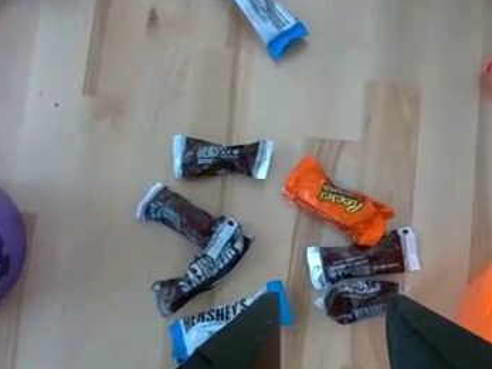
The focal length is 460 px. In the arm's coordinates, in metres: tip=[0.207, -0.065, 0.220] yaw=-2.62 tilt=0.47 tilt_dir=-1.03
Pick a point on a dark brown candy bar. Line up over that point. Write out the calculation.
Dark brown candy bar: pixel (202, 158)
Going straight down, the gripper lands at: (311, 299)
Gap right in the picture ≈ -0.079 m
Gap up in the picture ≈ 0.102 m
Picture right, in the arm's axes = (cos(yaw), sin(yaw)) = (cos(-2.62), sin(-2.62)) = (-0.867, -0.498)
Picture up, in the arm's axes = (-sin(yaw), cos(yaw)) = (0.498, -0.867)
Move = gap right × picture right + gap up × picture up = -0.079 × (-0.867, -0.498) + 0.102 × (0.498, -0.867) = (0.119, -0.049) m
Goal = tip + move = (0.207, -0.065) + (0.119, -0.049) = (0.326, -0.114) m
Length of the move = √(0.119² + (-0.049)²) = 0.129 m
Lined up before the move (within 0.02 m)? 0.129 ≥ 0.02, so no
